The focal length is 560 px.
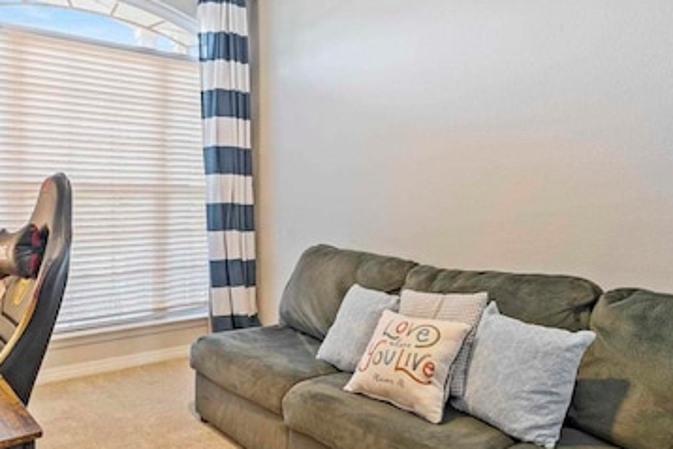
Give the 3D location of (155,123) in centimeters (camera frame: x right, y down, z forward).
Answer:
(-123, -69, 359)

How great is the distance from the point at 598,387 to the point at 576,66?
126cm

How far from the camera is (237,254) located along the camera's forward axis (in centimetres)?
374

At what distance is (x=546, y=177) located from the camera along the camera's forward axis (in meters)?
2.48

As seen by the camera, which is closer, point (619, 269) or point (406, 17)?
point (619, 269)

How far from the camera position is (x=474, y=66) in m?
2.69

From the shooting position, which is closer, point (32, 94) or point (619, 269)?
point (619, 269)

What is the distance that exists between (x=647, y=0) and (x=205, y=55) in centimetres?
253

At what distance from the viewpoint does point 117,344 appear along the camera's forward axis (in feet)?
11.5

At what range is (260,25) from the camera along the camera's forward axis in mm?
3922

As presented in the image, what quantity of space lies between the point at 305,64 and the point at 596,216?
2.04m

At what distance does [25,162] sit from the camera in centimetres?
304

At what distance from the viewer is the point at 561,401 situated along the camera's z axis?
1.87 m

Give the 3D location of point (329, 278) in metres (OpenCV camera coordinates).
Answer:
(-0.05, 0.28, 2.95)

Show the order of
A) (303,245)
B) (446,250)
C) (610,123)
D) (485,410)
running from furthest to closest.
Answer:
(303,245) → (446,250) → (610,123) → (485,410)

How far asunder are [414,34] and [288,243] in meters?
1.60

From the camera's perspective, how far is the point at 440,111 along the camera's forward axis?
9.35 ft

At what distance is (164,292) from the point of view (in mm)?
3702

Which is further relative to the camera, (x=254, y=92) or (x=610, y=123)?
(x=254, y=92)

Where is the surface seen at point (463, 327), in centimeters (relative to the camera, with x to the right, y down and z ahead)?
(44, 36, 209)

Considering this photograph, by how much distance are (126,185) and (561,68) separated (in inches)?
101

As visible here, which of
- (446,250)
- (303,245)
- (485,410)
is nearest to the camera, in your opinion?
(485,410)

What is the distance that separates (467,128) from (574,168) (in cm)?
54
